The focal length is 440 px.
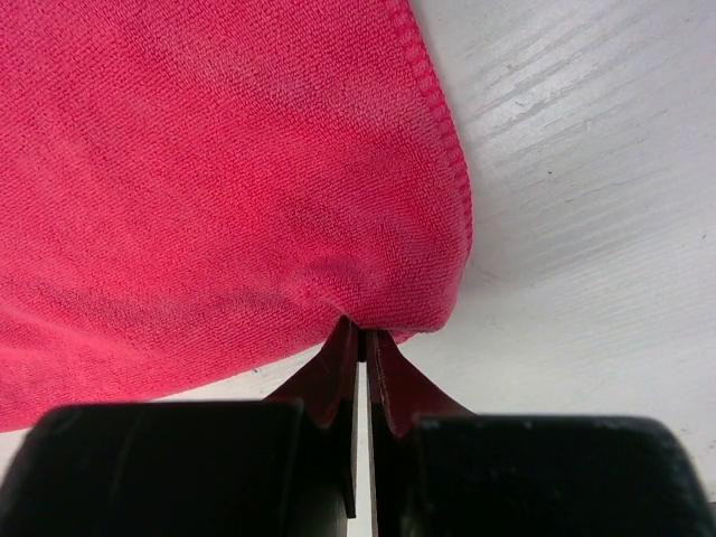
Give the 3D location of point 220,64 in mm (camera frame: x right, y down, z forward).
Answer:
(-38, -55, 114)

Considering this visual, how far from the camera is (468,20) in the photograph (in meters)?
0.106

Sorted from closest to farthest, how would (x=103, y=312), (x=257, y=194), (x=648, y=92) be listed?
(x=648, y=92)
(x=257, y=194)
(x=103, y=312)

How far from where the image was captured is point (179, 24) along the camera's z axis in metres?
0.111

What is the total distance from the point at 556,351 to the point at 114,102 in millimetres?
164

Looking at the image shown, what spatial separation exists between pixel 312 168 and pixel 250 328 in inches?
2.53

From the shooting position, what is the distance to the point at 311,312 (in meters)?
0.151

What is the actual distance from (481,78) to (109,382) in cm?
18.5

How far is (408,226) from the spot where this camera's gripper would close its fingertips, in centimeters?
4.0

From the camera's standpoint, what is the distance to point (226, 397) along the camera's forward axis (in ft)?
0.637

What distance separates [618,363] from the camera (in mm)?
160

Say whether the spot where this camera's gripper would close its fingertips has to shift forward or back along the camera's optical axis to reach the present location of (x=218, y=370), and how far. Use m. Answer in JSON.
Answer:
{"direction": "forward", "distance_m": 0.023}

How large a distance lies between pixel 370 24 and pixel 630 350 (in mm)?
138

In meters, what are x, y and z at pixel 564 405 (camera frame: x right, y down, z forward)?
(0.079, 0.052, 0.175)

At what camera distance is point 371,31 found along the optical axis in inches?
4.24

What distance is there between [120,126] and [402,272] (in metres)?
0.093

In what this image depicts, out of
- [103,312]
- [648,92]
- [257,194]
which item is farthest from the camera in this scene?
[103,312]

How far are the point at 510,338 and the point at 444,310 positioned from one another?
0.034 metres

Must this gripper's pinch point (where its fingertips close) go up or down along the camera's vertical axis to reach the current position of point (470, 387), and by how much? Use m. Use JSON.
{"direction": "down", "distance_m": 0.027}

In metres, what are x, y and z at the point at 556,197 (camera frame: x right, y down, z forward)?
(0.055, -0.023, 0.128)

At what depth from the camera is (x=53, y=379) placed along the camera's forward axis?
0.191 m

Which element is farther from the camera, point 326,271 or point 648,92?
point 326,271

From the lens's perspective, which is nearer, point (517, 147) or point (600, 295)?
point (517, 147)

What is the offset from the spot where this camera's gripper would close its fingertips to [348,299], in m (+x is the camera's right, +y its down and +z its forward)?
(-0.005, -0.010, -0.007)

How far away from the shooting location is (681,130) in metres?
0.114

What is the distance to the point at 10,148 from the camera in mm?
133

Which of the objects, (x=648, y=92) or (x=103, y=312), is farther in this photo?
(x=103, y=312)
